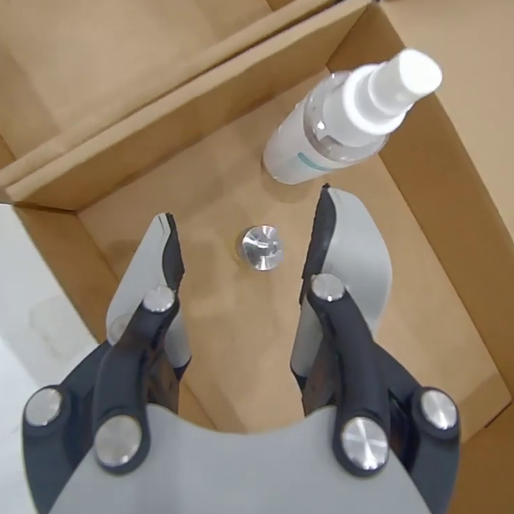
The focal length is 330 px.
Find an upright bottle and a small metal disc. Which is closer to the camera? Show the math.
Upright bottle: at (339, 122), depth ≈ 12.3 cm
Small metal disc: at (259, 248), depth ≈ 18.3 cm
Comparison: 12.3 < 18.3
Answer: upright bottle
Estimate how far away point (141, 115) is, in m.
0.156
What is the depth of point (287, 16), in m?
0.165
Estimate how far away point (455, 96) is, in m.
0.184
